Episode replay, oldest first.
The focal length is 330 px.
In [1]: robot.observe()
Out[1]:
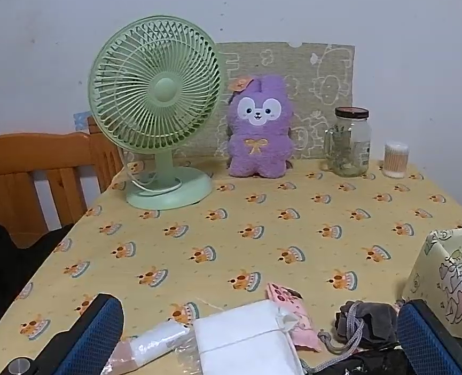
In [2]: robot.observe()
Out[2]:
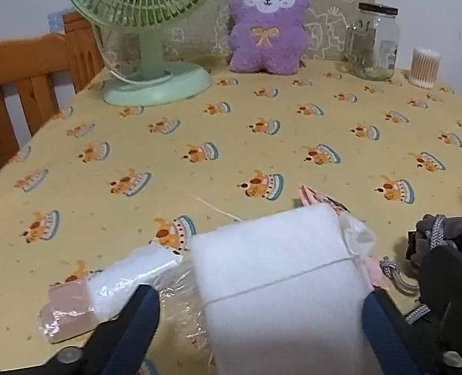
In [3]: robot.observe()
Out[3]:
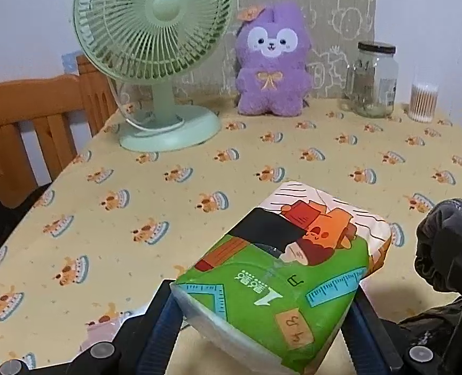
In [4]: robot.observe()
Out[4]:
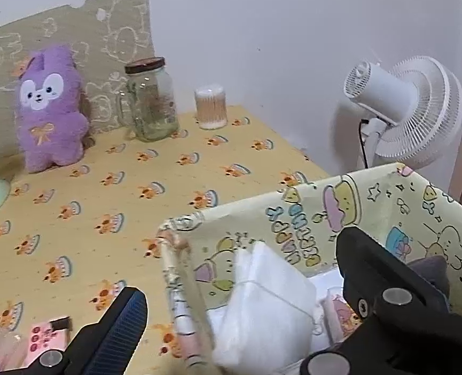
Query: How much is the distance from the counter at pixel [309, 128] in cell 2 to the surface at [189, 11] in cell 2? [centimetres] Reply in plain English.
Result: They're about 22.3 cm apart.
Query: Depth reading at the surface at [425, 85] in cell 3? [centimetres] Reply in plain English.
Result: Estimated at 53.6 cm.
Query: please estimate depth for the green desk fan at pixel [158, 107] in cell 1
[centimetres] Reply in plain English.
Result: About 46.7 cm.
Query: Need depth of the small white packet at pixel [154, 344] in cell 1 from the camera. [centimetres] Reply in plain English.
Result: The depth is 27.8 cm.
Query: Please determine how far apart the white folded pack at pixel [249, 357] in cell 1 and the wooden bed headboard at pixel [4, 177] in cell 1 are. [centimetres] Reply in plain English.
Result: Looks like 91.4 cm.
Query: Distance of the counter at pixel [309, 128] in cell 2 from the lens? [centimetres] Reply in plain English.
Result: 36.1 cm or so.
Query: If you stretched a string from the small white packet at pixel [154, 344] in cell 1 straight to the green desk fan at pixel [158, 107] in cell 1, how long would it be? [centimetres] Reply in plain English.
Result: Estimated: 32.6 cm.
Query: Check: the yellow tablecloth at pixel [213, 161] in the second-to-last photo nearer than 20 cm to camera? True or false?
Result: False.
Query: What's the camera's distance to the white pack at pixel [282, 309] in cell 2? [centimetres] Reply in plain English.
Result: Depth: 11.5 cm.
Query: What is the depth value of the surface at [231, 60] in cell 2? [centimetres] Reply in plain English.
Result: 54.9 cm, roughly.
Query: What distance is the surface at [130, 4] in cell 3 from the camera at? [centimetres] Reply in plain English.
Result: That's 33.9 cm.
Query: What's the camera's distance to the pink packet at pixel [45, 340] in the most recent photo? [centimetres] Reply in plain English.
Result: I'd estimate 22.6 cm.
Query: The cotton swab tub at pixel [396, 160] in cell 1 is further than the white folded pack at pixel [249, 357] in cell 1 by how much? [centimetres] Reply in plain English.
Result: Something like 42.9 cm.
